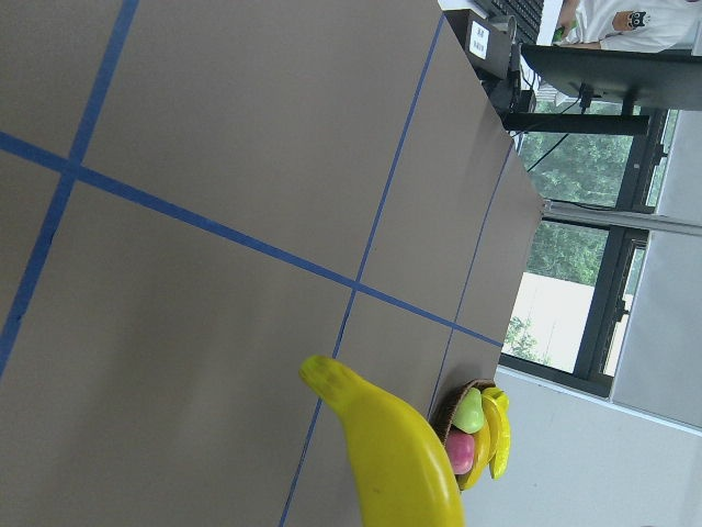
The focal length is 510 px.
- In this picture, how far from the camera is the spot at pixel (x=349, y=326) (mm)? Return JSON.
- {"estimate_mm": 675}
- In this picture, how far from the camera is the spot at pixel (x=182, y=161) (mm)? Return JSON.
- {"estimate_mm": 410}
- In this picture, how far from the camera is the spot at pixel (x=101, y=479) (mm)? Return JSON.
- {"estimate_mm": 408}
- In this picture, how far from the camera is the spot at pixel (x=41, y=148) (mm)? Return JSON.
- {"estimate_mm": 321}
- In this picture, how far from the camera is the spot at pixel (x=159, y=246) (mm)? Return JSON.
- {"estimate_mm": 408}
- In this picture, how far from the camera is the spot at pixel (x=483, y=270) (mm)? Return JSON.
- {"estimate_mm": 1076}
